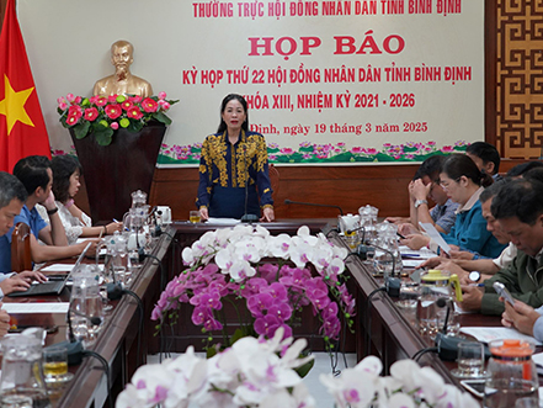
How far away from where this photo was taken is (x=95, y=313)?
2456 mm

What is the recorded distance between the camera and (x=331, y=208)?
22.3ft

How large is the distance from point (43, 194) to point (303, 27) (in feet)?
10.9

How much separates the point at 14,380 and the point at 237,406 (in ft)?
2.34

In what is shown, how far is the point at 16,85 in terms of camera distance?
6.23m

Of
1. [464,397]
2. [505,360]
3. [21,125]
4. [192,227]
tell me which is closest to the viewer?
[464,397]

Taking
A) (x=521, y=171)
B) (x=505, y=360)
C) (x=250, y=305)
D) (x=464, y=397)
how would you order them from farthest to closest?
(x=521, y=171), (x=250, y=305), (x=505, y=360), (x=464, y=397)

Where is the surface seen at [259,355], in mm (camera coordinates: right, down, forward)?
(-17, 203, 1085)

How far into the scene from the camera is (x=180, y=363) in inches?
43.9

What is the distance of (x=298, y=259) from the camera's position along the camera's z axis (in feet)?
7.87

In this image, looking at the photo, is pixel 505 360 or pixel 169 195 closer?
pixel 505 360

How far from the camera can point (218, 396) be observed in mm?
1103

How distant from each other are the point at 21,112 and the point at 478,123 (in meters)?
3.68

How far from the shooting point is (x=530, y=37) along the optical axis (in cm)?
672

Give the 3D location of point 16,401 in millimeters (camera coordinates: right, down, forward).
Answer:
(-520, 402, 1623)

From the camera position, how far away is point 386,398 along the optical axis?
1.07m

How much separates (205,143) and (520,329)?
3257mm

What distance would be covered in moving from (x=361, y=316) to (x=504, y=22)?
11.4 feet

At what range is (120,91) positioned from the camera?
6324mm

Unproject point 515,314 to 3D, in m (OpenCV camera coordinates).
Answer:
(0.72, 0.33, 2.43)

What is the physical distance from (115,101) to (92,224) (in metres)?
0.93

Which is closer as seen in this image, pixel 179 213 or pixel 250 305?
pixel 250 305

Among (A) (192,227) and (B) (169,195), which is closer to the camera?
(A) (192,227)
